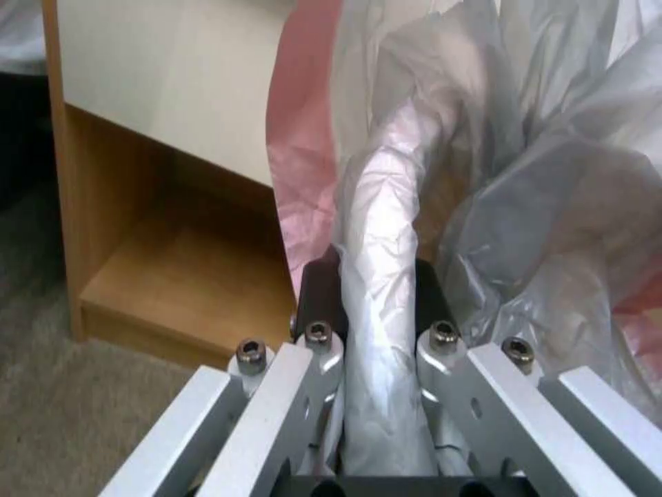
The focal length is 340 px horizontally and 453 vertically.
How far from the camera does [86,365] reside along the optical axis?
474mm

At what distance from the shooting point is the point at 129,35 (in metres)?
0.312

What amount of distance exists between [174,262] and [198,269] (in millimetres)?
39

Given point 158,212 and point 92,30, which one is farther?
point 158,212

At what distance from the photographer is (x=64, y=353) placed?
1.550 feet

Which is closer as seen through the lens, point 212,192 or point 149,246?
point 149,246

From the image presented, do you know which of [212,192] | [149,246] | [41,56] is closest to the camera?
[41,56]

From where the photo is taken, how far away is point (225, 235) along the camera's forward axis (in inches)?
25.56

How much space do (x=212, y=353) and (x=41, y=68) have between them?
1.089 feet

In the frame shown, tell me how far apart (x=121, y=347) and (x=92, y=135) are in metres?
0.241

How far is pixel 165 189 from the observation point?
67.1cm

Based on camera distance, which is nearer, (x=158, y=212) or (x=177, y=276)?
(x=177, y=276)

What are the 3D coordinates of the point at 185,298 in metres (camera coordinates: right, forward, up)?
(-0.227, 0.523, -0.059)

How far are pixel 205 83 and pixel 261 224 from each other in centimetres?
38.9

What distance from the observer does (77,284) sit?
45.3cm

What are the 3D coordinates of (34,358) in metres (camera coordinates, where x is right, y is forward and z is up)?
(-0.405, 0.455, -0.113)

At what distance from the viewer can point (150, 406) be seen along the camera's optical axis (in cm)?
47.1

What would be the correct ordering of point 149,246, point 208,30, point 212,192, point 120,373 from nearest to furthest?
point 208,30 < point 120,373 < point 149,246 < point 212,192

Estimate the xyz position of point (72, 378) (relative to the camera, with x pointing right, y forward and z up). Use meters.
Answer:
(-0.355, 0.458, -0.134)

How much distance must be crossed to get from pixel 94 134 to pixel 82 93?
74 mm

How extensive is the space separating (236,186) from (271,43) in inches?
16.98

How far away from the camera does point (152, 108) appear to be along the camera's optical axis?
13.40 inches

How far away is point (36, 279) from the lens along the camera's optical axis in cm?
51.8
